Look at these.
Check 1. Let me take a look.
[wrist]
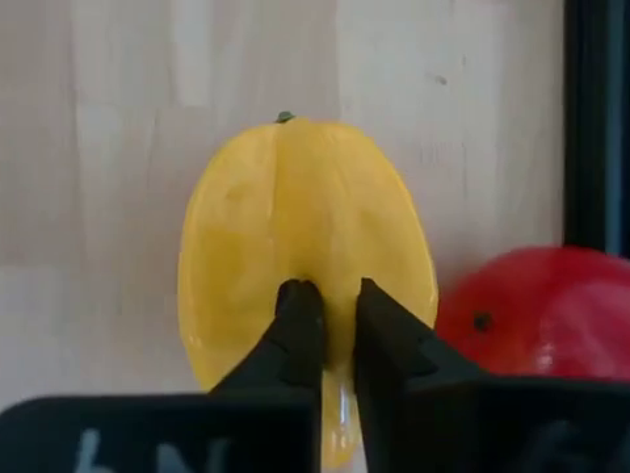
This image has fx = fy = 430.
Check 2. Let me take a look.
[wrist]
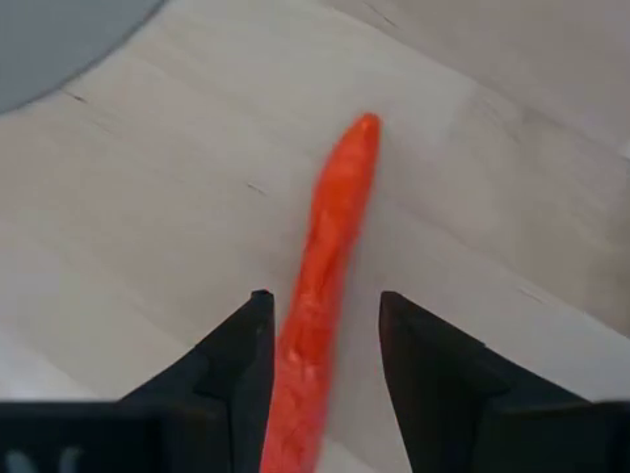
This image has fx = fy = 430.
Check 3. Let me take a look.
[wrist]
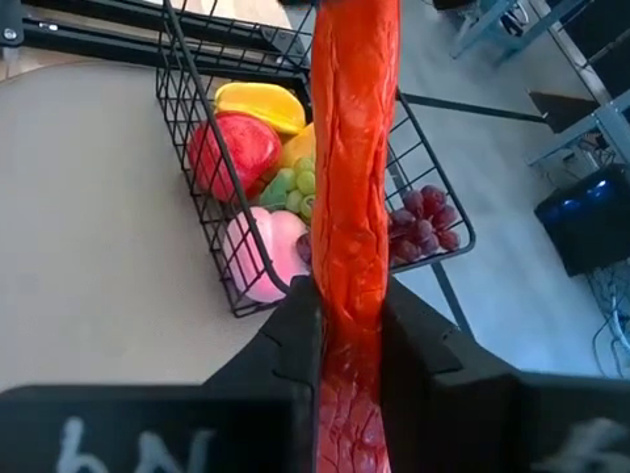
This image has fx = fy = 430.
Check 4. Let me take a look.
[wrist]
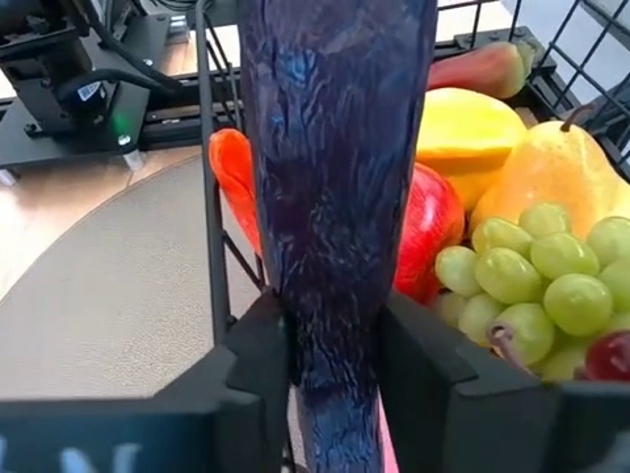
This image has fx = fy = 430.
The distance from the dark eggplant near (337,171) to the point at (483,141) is 17.8 cm.
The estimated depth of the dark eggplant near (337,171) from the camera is 7.6 cm.
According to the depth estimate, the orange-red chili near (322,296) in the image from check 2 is 13.9 cm from the camera.
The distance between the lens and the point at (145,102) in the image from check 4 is 33.2 cm.
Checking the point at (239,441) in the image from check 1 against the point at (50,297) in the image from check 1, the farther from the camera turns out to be the point at (50,297) in the image from check 1.
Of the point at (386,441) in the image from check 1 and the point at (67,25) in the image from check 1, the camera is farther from the point at (67,25) in the image from check 1.
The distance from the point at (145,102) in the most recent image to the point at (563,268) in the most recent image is 31.1 cm.
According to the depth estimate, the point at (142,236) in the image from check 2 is 16.9 cm from the camera.
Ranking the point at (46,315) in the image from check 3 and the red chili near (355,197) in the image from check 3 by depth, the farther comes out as the point at (46,315) in the image from check 3.
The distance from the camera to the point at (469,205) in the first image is 16.1 cm.
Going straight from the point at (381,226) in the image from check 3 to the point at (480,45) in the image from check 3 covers 402.0 cm.
